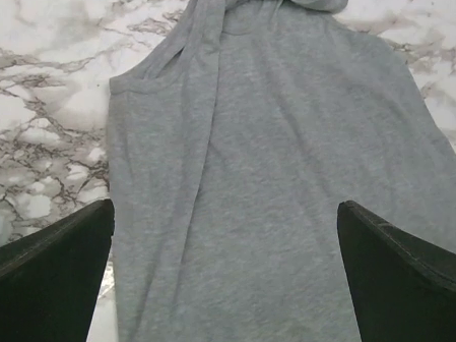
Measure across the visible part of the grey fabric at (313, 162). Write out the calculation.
True span ≈ 37.6 cm
Edges: (111, 170), (455, 157)
Apparent span = √((455 − 111)² + (170 − 157)²) = 344 px
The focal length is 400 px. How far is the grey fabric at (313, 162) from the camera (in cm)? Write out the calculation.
Distance = focal length × true span / apparent span = 400 × 37.6 / 344 = 43.7 cm
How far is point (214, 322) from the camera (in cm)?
35.5
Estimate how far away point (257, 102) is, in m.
0.430
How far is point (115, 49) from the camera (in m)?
0.420
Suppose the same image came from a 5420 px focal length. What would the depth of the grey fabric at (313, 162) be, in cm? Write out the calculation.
Distance = focal length × true span / apparent span = 5420 × 37.6 / 344 = 592.4 cm
